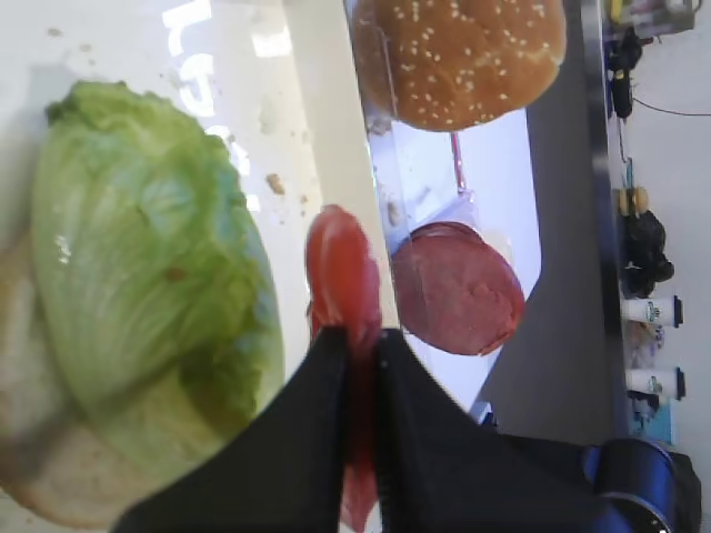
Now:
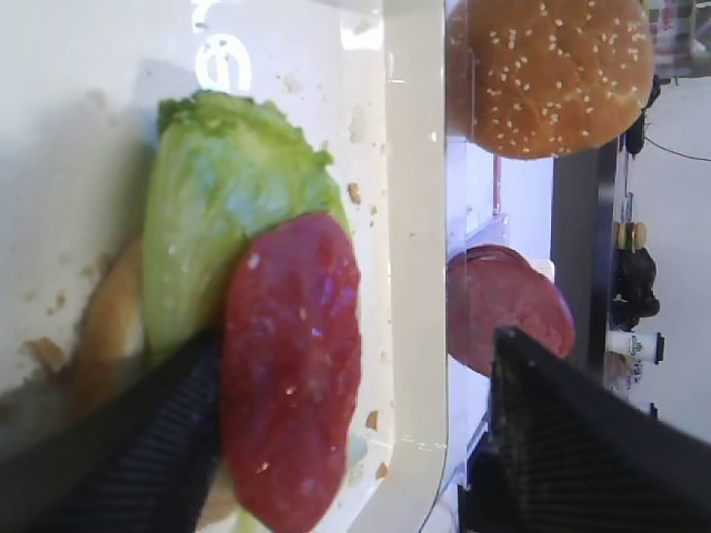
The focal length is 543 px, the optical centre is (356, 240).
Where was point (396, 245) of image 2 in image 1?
hidden
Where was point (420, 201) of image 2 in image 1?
[350, 185]
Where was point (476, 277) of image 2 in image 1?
[423, 254]
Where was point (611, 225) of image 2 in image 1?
[610, 193]
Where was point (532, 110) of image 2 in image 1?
[447, 80]
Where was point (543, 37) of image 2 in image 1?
[445, 5]
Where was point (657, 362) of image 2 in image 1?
[677, 326]
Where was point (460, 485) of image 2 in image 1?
hidden
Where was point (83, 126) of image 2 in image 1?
out of view
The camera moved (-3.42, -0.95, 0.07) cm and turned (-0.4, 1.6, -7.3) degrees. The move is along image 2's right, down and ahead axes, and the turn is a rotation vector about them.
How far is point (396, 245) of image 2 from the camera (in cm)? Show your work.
Same point in image 1: hidden, so can't triangulate
Depth by eye ≈ 24.6 cm
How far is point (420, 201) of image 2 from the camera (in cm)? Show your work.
Same point in image 1: (350, 185)
Lens distortion: small
With the camera's turn undone = (350, 185) rotated by (0.4, -1.6, 7.3) degrees = (342, 180)
Parallax in x = 342 - 420 = -78 px
Pixels from centre = 342 - 356 = -14 px
Depth = (focal length · move right - pixels from centre · move ahead) / parallax = (543 · (-3.42) - (-14) · 0.07) / (-78) = (-1857.06 - (-0.98)) / (-78) = -1856.08 / (-78) = 23.8 cm
